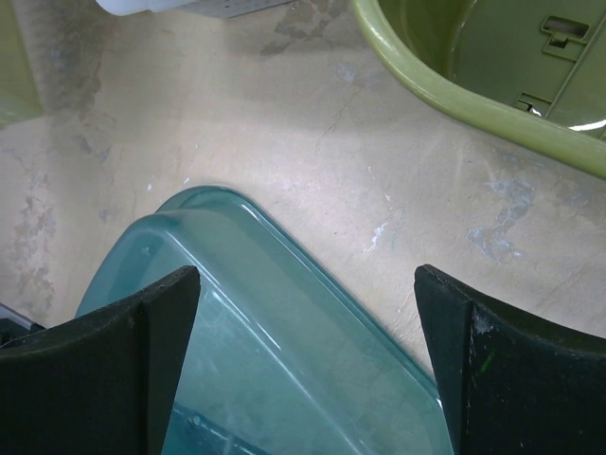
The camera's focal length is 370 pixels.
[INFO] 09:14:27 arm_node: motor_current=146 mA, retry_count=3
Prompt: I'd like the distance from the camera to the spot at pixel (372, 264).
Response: 30.1 cm

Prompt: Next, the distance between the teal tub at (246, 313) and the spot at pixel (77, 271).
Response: 32.9 cm

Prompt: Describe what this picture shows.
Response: A close view from a gripper with two dark fingers over a translucent teal plastic container, with an olive green container at the upper right on a scuffed, greyish-beige surface.

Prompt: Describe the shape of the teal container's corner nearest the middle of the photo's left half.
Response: Rounded

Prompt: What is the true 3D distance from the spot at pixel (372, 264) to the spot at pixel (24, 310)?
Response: 52.7 cm

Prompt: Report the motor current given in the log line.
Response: 146 mA

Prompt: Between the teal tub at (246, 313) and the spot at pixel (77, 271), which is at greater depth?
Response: the spot at pixel (77, 271)

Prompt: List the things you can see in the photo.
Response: A translucent teal plastic container, an olive green plastic container, part of a white object, a blurry yellowish-green object and two dark gripper fingers on a worn, mottled surface.

